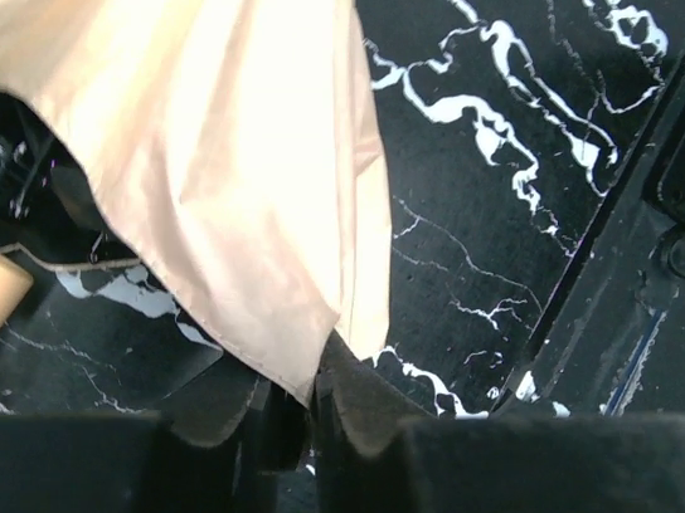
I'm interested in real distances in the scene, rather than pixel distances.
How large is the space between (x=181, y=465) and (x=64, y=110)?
11.5 centimetres

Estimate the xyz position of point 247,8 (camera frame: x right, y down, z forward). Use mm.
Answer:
(-23, -59, 128)

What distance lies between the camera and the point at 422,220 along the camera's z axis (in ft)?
0.858

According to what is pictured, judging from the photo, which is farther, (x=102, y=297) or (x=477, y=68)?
(x=477, y=68)

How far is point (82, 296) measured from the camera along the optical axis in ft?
0.672

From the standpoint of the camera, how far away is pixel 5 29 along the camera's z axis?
11.4cm

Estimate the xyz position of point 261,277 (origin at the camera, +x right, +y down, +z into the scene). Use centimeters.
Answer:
(-1.7, 0.4, 11.5)

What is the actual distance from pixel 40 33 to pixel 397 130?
0.535 feet

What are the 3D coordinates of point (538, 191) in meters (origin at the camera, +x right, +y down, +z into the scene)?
(0.100, -0.033, 0.288)

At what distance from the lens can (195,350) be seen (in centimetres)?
22.3

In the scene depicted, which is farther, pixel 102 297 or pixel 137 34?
pixel 102 297

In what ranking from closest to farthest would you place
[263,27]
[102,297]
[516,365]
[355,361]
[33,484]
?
1. [33,484]
2. [355,361]
3. [263,27]
4. [102,297]
5. [516,365]

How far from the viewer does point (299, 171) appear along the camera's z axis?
0.412 ft

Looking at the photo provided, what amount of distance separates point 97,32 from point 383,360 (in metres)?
0.184

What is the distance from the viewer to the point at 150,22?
0.131m

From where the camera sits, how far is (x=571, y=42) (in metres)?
0.289

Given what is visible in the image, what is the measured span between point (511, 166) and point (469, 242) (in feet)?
0.148

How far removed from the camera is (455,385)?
275mm

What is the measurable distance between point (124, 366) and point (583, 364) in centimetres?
24.0

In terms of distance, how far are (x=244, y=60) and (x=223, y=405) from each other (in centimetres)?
8.2

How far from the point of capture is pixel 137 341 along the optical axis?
0.214 m

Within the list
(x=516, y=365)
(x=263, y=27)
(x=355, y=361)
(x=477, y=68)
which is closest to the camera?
(x=355, y=361)

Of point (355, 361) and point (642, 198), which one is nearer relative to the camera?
point (355, 361)
